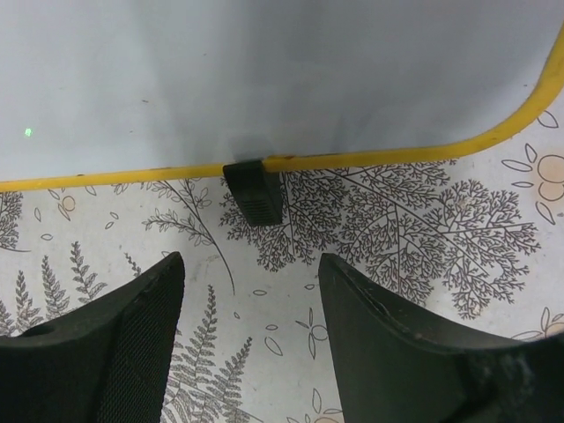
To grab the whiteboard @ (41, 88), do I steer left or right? Left.
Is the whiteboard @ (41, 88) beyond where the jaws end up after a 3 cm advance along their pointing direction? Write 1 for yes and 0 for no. 0
